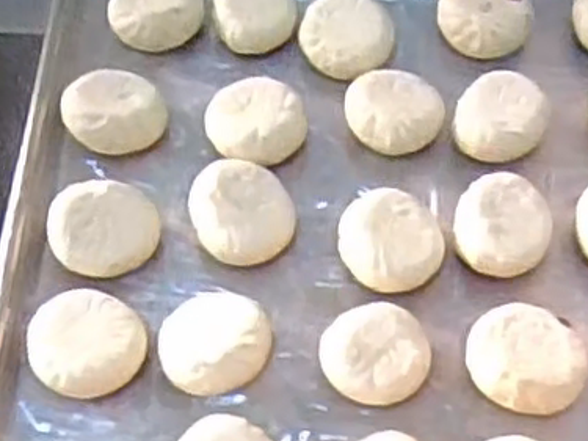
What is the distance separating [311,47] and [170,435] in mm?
250

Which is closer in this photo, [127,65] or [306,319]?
[306,319]

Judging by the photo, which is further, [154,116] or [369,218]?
[154,116]

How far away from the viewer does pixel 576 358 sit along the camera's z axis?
1.629ft

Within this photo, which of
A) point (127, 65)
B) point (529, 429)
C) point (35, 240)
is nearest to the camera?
point (529, 429)

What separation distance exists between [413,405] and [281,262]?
4.51 inches

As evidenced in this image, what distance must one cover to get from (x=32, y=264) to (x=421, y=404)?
0.737 feet

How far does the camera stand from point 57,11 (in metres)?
0.629

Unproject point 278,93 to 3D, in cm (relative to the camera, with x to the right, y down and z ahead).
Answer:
(-0.9, -7.4, 57.9)

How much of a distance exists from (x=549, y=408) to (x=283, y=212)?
17.9 cm

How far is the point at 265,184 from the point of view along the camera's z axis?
0.554 meters

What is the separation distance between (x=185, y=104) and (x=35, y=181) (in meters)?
0.102

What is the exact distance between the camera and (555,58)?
620 millimetres

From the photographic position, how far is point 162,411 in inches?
20.24

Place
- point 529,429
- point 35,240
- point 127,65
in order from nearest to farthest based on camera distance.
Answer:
1. point 529,429
2. point 35,240
3. point 127,65

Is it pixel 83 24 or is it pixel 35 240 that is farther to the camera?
pixel 83 24

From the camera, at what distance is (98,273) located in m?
0.533

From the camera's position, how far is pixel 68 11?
630 millimetres

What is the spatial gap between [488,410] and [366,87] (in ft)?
0.660

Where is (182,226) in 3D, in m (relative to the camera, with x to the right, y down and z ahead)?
(-0.064, 0.004, 0.569)

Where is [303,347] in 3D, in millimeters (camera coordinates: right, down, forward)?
(5, 71, 550)

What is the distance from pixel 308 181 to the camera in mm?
594

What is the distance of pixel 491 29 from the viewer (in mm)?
596
